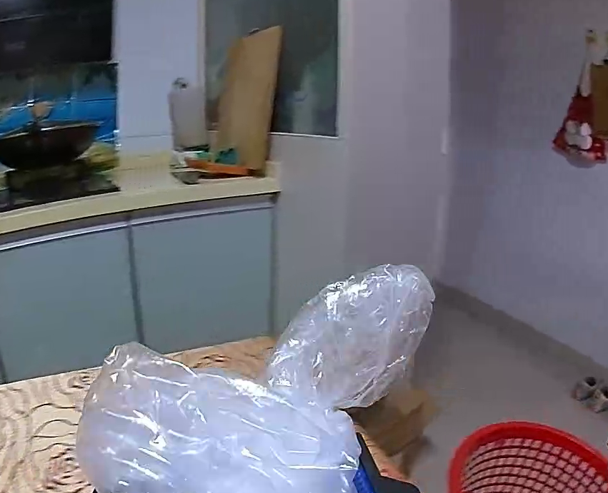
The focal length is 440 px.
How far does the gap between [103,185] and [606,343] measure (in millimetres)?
2065

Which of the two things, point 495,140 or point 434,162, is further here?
point 495,140

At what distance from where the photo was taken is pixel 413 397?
3.685ft

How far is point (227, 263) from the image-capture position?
1.11 metres

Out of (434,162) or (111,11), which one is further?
(111,11)

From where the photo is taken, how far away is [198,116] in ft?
4.68

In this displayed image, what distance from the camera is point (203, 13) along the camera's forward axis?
1.41m

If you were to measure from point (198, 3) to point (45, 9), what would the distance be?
0.55m

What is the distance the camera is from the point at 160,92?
141.9 centimetres

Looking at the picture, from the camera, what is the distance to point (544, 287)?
1.93 meters

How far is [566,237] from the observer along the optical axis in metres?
1.80

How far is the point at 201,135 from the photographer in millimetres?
1426

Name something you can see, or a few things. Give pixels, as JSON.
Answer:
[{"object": "crumpled clear plastic bag", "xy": [246, 471]}]

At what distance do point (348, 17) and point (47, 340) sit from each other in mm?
965

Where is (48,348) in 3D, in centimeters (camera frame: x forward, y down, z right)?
(87.6, 21.6, -59.0)

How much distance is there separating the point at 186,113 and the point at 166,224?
1.987ft

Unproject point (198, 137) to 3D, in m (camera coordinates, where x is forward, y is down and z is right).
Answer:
(1.428, -0.377, -0.342)

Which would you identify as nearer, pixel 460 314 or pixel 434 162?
pixel 434 162
